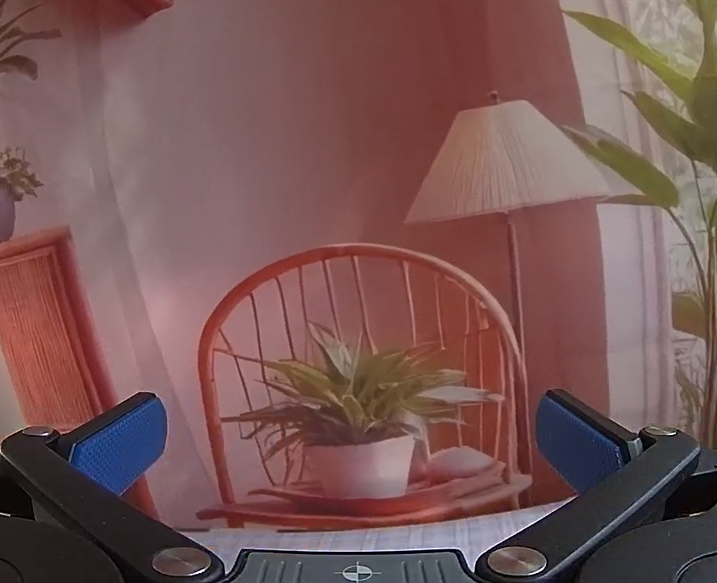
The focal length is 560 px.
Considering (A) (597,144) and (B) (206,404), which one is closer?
(A) (597,144)

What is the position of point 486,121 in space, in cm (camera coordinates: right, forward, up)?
(14.6, 62.2, 19.2)

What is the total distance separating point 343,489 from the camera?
0.748m

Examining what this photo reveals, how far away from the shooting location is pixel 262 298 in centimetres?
69.7

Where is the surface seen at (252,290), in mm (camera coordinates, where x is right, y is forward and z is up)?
(-130, 696, 1)

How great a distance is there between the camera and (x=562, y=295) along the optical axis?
66.6 cm

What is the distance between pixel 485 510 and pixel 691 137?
1.846 feet

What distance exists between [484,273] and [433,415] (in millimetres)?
193

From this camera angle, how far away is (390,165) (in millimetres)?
646

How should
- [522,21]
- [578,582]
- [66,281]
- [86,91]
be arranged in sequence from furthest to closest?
1. [66,281]
2. [86,91]
3. [522,21]
4. [578,582]

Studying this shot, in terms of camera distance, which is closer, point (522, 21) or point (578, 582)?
point (578, 582)

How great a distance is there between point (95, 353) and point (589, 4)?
78.9 cm

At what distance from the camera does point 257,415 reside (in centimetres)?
73.7

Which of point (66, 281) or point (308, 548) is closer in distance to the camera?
point (308, 548)

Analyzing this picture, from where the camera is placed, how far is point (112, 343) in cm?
73.4

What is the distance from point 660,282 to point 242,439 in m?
0.584

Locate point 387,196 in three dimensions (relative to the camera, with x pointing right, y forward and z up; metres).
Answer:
(0.034, 0.654, 0.109)

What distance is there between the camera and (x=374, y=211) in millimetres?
660

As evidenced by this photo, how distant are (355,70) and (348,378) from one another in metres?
0.372

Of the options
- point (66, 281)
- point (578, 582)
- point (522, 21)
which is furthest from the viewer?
point (66, 281)

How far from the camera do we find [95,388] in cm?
75.3

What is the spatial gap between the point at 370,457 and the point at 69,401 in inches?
17.66

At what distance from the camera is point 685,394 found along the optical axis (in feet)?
2.235
